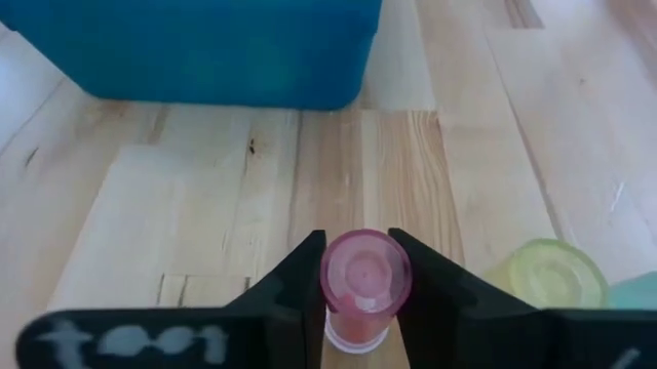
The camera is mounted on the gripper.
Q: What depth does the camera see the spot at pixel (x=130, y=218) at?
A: Approximately 6.2 in.
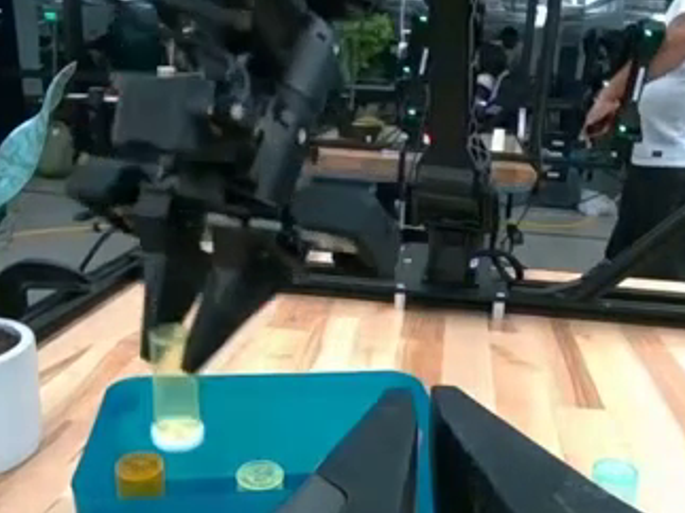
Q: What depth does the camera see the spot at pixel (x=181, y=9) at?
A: Approximately 12.9 in.
